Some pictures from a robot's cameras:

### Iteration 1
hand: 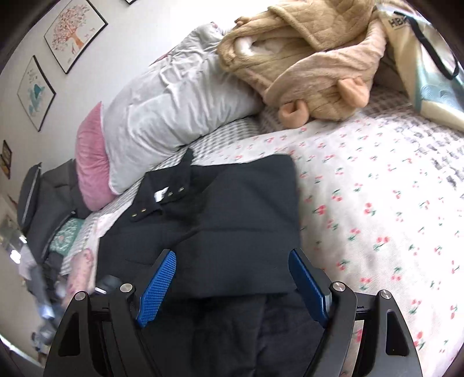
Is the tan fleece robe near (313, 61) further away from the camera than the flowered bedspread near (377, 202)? Yes

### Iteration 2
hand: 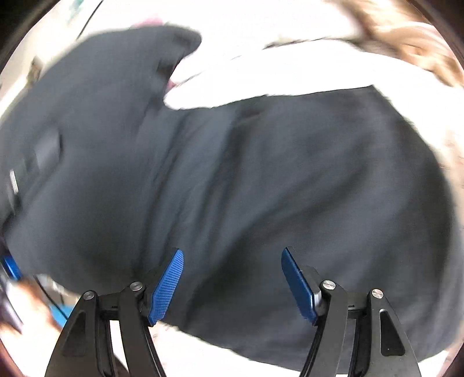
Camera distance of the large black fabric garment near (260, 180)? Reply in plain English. Judging by eye, the large black fabric garment near (260, 180) is 0.188 m from the camera.
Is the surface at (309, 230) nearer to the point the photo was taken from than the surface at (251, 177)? Yes

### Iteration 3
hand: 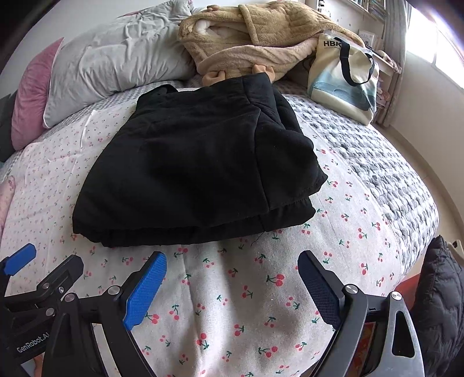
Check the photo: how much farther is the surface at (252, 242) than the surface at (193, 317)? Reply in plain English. The extra depth of the surface at (252, 242) over the surface at (193, 317) is 0.042 m.
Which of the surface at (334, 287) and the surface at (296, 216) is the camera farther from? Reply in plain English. Of the surface at (334, 287) and the surface at (296, 216), the more remote from the camera is the surface at (296, 216).
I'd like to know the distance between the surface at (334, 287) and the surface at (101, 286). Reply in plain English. Straight-line distance, the surface at (334, 287) to the surface at (101, 286): 0.199 m.
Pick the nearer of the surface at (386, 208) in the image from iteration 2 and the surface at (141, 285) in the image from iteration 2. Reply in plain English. Of the surface at (141, 285) in the image from iteration 2 and the surface at (386, 208) in the image from iteration 2, the one nearer the lens is the surface at (141, 285) in the image from iteration 2.
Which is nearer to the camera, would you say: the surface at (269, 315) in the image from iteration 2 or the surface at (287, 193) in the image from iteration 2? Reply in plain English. In the depth comparison of the surface at (269, 315) in the image from iteration 2 and the surface at (287, 193) in the image from iteration 2, the closer one is the surface at (269, 315) in the image from iteration 2.
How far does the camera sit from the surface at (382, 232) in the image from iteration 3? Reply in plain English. The estimated depth of the surface at (382, 232) in the image from iteration 3 from the camera is 0.163 m.
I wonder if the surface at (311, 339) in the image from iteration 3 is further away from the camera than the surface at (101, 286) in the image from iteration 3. No
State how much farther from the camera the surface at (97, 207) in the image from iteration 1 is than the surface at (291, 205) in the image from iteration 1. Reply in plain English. The front-to-back separation from the surface at (291, 205) in the image from iteration 1 back to the surface at (97, 207) in the image from iteration 1 is 0.624 m.
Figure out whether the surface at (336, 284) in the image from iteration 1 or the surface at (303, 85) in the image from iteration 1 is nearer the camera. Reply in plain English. Of the surface at (303, 85) in the image from iteration 1 and the surface at (336, 284) in the image from iteration 1, the shallower in depth is the surface at (336, 284) in the image from iteration 1.
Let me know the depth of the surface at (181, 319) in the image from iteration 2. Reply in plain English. The range from the camera to the surface at (181, 319) in the image from iteration 2 is 0.168 m.
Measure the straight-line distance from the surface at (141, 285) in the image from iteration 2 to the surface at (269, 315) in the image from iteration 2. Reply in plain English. The vector from the surface at (141, 285) in the image from iteration 2 to the surface at (269, 315) in the image from iteration 2 has a length of 0.113 m.
